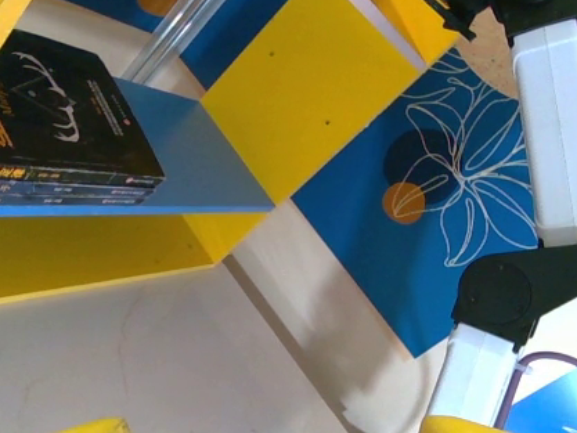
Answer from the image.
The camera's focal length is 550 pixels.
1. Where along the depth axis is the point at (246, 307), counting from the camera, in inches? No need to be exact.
31 in
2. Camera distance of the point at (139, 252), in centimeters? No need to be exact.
68 cm
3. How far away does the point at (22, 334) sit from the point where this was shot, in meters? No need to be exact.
0.48 m
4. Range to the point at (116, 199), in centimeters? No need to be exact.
46 cm
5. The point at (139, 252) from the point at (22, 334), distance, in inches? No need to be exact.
8 in
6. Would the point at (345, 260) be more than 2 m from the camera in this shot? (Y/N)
N
